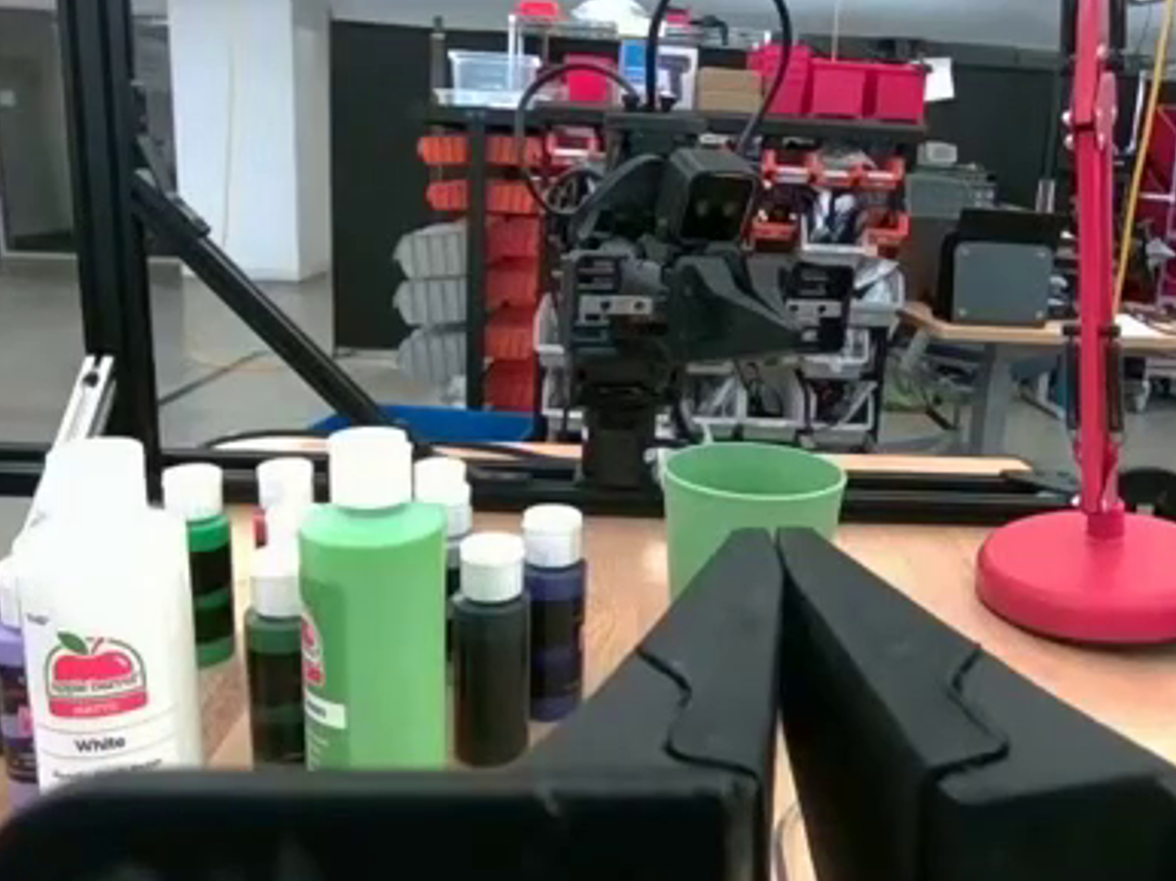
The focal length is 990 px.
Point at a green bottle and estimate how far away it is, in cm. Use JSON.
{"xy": [373, 535], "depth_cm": 32.5}
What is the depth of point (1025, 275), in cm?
222.8
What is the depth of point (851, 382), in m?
2.307
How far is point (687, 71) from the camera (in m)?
2.271
